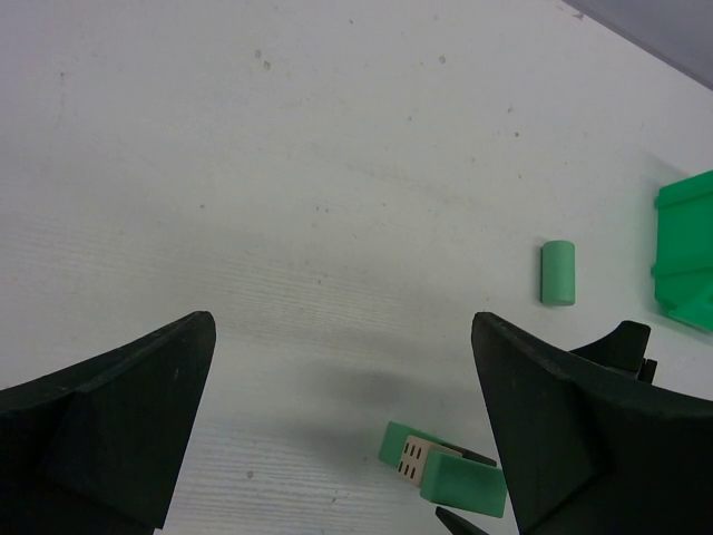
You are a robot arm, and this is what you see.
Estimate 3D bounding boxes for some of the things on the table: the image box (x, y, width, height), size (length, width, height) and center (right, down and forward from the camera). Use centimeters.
1. green cylinder: [540, 241, 36, 66]; [6.2, 2.1, 2.6]; [19.2, 0.6, 41.6] cm

